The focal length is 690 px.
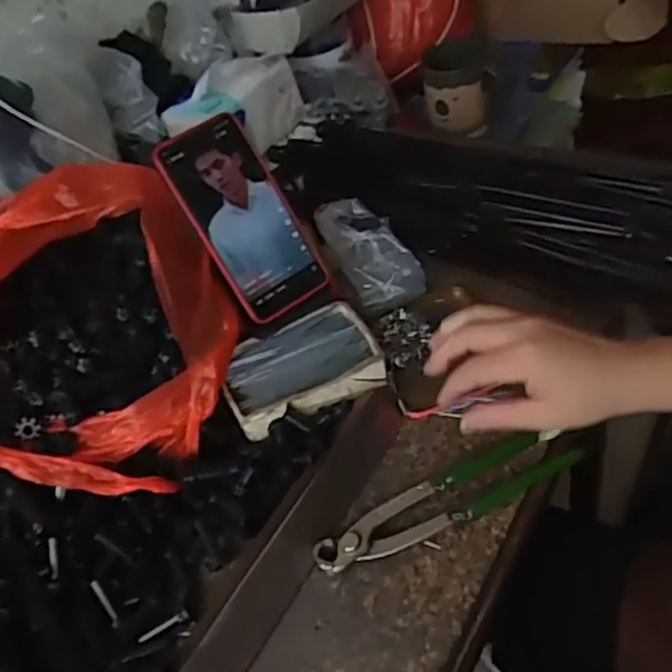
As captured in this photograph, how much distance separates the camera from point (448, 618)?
44.0 centimetres

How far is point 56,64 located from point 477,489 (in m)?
0.651

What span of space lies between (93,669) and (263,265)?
12.38 inches

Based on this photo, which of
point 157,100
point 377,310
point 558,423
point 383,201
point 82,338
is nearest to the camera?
point 558,423

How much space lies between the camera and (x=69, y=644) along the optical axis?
0.450 metres

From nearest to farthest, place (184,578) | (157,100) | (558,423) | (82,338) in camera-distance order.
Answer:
(558,423), (184,578), (82,338), (157,100)

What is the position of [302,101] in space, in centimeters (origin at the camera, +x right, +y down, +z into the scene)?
(-4.1, -28.9, 85.5)

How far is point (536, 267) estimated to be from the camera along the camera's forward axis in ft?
2.057

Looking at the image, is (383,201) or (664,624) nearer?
(664,624)

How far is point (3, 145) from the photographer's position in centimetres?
68.4

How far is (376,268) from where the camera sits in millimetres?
625

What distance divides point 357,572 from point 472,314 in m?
0.191

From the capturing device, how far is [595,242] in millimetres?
610

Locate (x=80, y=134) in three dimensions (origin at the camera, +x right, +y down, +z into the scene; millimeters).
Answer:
(-269, -212, 730)

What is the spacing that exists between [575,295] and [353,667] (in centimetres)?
36.3

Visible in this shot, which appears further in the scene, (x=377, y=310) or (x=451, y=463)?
(x=377, y=310)

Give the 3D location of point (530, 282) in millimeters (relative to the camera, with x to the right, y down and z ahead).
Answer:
(176, -48, 625)

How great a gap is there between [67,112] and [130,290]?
0.253m

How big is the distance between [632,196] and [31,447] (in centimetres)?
53.8

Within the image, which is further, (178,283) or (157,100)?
(157,100)

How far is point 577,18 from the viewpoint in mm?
973

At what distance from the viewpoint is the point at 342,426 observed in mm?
541

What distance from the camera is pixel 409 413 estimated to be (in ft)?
1.801
